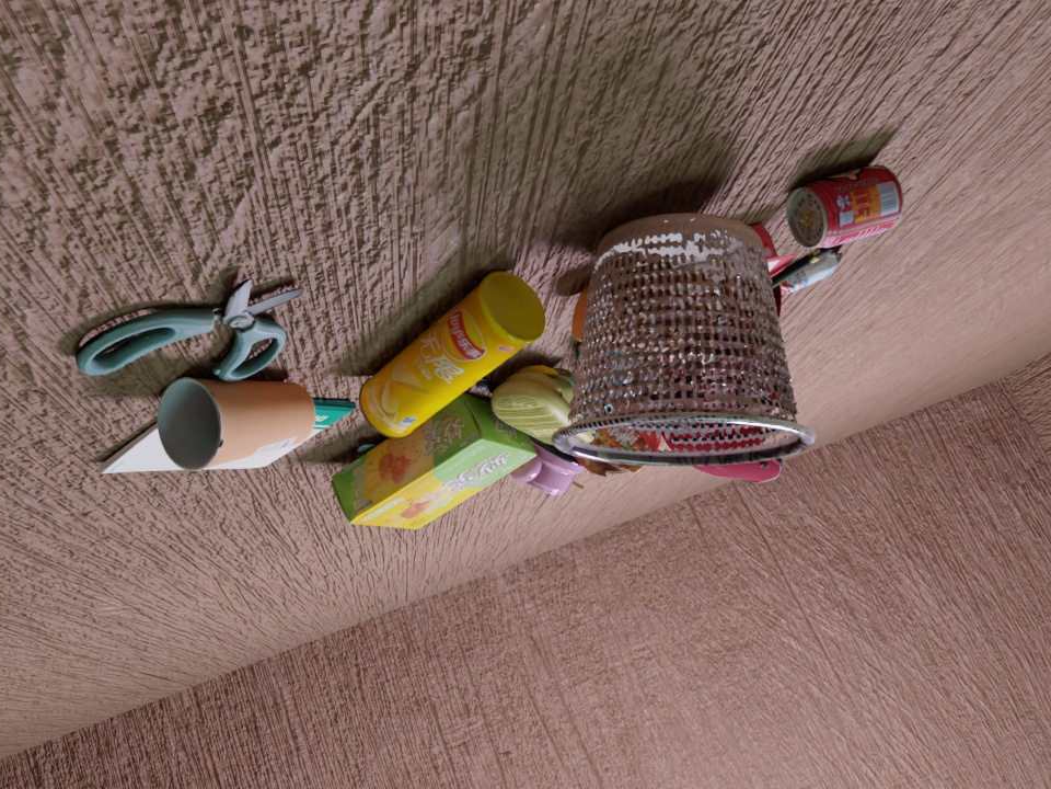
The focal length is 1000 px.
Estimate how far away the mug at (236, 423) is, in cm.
88.2
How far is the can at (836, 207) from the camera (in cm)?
97.7
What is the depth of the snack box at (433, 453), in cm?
125.8
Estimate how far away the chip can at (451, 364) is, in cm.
94.1
